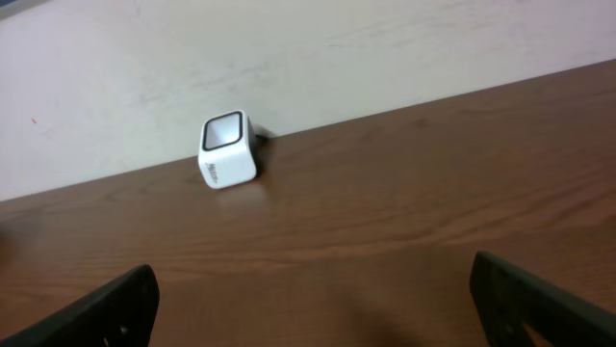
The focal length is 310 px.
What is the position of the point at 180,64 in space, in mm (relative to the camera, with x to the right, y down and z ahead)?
(-228, -197, 567)

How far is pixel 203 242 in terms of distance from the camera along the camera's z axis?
0.41 meters

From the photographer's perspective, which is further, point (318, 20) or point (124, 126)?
point (124, 126)

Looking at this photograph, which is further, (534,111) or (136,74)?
(136,74)

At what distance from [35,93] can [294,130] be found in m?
0.54

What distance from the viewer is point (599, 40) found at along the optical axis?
0.48 m

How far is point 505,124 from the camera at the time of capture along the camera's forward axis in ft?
1.42

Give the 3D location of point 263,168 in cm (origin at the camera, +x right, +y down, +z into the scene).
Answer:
(-7.2, -0.7, 53.7)

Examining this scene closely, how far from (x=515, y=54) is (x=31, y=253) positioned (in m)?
0.87

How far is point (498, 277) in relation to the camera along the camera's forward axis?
81mm

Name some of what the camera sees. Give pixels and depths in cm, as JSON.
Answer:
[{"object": "scanner", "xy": [228, 149], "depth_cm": 48.0}]

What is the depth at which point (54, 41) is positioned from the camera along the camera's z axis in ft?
1.87

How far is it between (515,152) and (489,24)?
9.21 inches

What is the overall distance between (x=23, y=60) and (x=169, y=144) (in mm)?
306

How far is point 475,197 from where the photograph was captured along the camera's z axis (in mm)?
337

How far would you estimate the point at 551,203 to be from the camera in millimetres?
301

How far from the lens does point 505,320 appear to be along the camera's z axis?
0.266 feet

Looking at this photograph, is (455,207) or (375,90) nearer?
(455,207)
